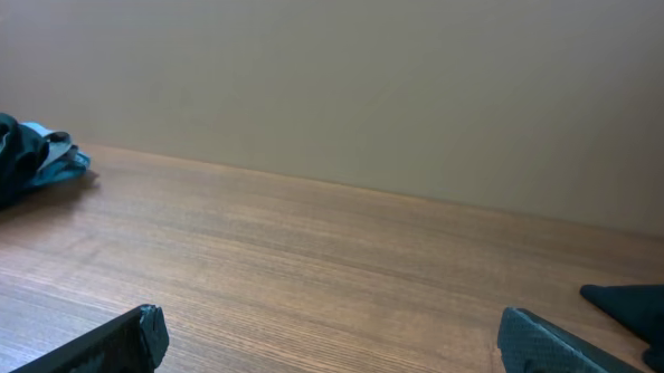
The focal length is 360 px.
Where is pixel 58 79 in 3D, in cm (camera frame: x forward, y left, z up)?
(72.4, 54.7, 21.4)

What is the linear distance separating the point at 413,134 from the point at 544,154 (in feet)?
0.65

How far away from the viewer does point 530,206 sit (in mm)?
580

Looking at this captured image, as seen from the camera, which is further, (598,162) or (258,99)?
(258,99)

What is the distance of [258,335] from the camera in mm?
327

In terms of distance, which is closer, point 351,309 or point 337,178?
point 351,309

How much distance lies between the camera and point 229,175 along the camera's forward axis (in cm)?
65.4

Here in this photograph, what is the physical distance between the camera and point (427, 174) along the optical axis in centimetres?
60.4

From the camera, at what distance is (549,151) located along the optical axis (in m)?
0.54

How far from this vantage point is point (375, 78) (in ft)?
1.85

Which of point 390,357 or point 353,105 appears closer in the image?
point 390,357

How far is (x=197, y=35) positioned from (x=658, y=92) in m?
0.69

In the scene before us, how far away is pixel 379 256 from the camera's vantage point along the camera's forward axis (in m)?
0.45

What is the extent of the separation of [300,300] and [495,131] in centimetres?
38.8

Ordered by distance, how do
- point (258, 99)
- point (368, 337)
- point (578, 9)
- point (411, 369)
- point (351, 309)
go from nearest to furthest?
point (411, 369) < point (368, 337) < point (351, 309) < point (578, 9) < point (258, 99)

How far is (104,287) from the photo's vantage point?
37.2 centimetres

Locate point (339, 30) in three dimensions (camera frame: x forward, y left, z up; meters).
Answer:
(0.550, -0.011, 0.236)

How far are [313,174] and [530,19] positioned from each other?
0.40 meters

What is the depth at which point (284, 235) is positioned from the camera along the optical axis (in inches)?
19.10

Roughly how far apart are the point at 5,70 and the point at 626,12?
109.0 cm

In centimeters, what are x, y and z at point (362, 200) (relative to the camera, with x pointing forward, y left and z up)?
(59.5, -5.0, -2.3)

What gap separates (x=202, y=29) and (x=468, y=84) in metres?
0.44

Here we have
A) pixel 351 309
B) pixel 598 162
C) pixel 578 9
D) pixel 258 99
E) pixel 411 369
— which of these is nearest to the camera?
pixel 411 369
